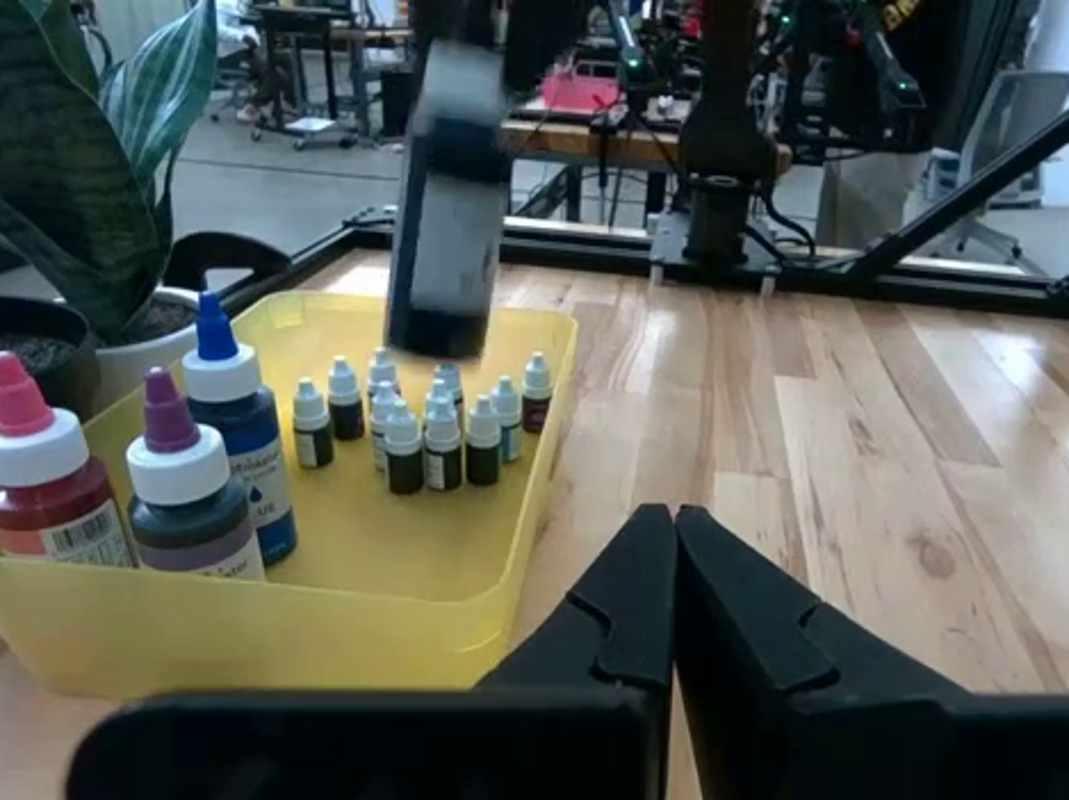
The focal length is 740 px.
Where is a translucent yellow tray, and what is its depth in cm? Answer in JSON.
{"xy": [384, 607], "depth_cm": 21.6}
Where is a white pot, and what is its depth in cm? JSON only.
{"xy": [124, 363], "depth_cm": 34.1}
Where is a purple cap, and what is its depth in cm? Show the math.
Position in the image: (169, 431)
Edge pixels: (172, 379), (172, 452)
Size in pixels = 452 − 379 = 73 px
Physical size ≈ 2.2 cm
Distance = focal length × physical size / size in pixels = 740 × 2.2 / 73 = 22.3 cm
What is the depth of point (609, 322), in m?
0.613
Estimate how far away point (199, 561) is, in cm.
23.2
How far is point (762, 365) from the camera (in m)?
0.558
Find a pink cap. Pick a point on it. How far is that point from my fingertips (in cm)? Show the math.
Where the fingertips would meet: at (683, 546), depth ≈ 11.0 cm
Pink cap: at (23, 413), depth ≈ 22.7 cm
Forward = object depth − fingertip depth = 22.7 − 11.0 = 11.7 cm
Right of the fingertips ≈ -19.3 cm
Down from the fingertips ≈ -2.0 cm
Total distance = √(forward² + right² + down²) = √(11.7² + (-19.3)² + (-2.0)²) = 22.7 cm
